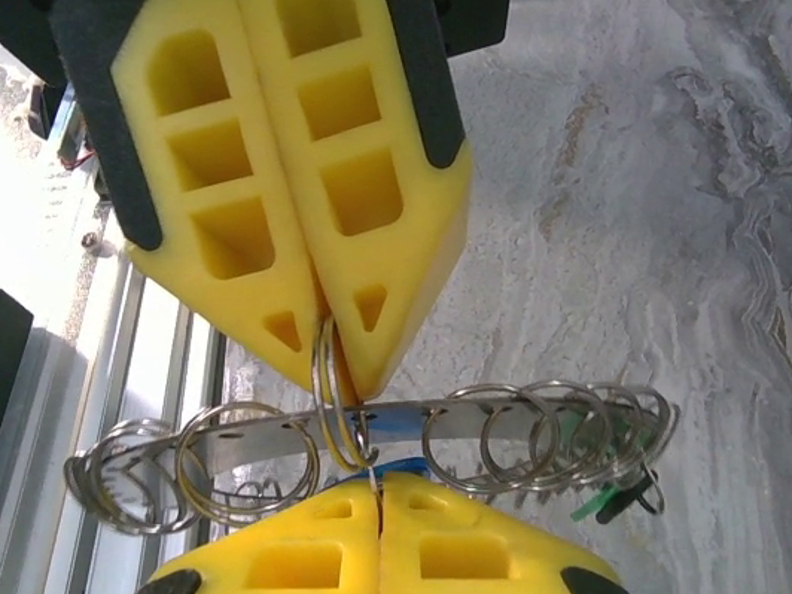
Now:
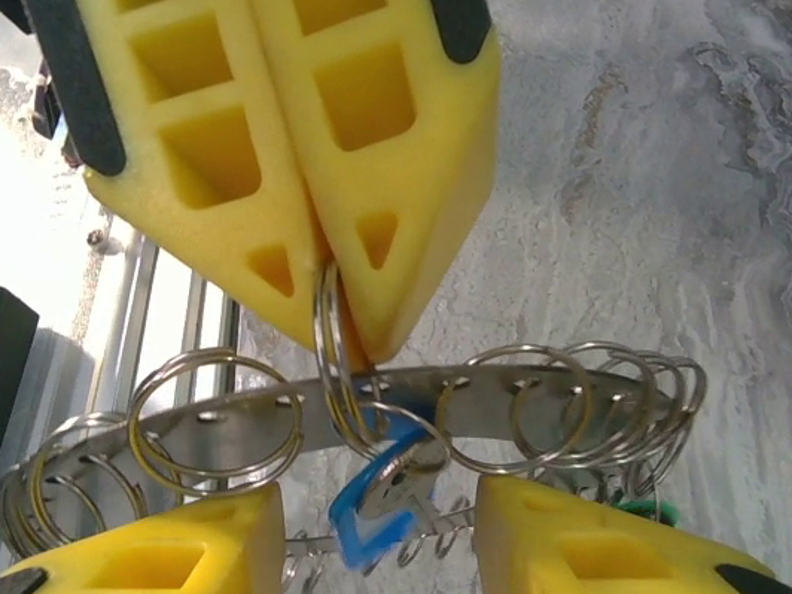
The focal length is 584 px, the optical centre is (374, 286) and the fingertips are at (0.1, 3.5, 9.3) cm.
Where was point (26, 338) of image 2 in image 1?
[21, 337]
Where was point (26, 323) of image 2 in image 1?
[21, 323]
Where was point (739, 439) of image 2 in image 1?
[695, 452]
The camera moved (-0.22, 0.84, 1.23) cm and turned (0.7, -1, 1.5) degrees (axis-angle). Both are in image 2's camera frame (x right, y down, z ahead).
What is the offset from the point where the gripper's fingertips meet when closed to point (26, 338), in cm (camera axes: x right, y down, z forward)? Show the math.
Match in image 1: (21, 337)
Lens distortion: small
Corrected for the turn = (21, 337) rotated by (-0.7, 1, -1.5) degrees = (36, 353)
Disparity in y = 353 - 338 = 15 px
Pixels from centre = 353 - 286 = 67 px
Depth = (focal length · move down - pixels from centre · move ahead) / disparity = (584 · 0.84 - 67 · 1.23) / 15 = (490.56 - 82.41) / 15 = 408.15 / 15 = 27.2 cm
Right of the camera ≈ -16.4 cm
Down from the camera ≈ 2.5 cm
From the fingertips = (right, down, depth) - fingertips = (-16.4, 2.5, 27.2) - (0.1, 3.5, 9.3) = (-16.5, -1.0, 17.9) cm
Between the fingers? no
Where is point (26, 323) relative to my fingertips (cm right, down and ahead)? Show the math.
Match in image 1: (21, 323)
Lens distortion: small
Corrected for the turn = (21, 323) rotated by (-0.7, 1, -1.5) degrees = (36, 339)
Disparity in y = 339 - 323 = 16 px
Pixels from centre = 339 - 286 = 53 px
Depth = (focal length · move down - pixels from centre · move ahead) / disparity = (584 · 0.84 - 53 · 1.23) / 16 = (490.56 - 65.19) / 16 = 425.37 / 16 = 26.6 cm
Right of the camera ≈ -16.1 cm
Down from the camera ≈ 1.7 cm
From the fingertips = (right, down, depth) - fingertips = (-16.1, 1.7, 26.6) - (0.1, 3.5, 9.3) = (-16.2, -1.8, 17.3) cm
Between the fingers? no
